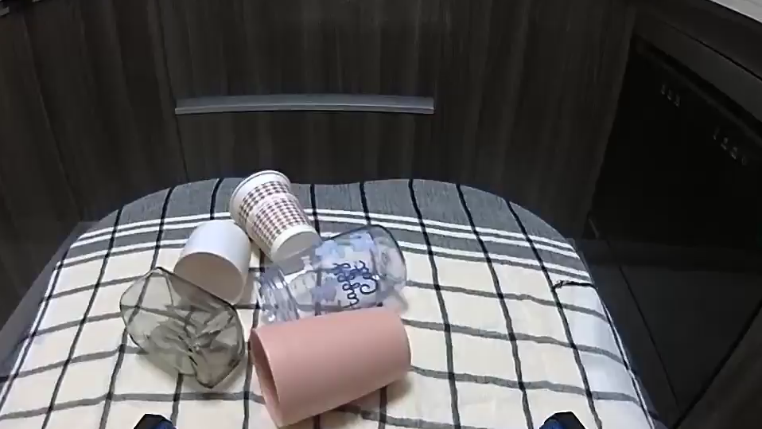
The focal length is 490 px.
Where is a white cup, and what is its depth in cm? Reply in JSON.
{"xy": [215, 253], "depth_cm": 41.8}
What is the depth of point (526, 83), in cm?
95.2
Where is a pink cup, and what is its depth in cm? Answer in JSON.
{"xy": [316, 364], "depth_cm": 33.2}
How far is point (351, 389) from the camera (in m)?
0.347
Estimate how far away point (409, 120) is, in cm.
104.4
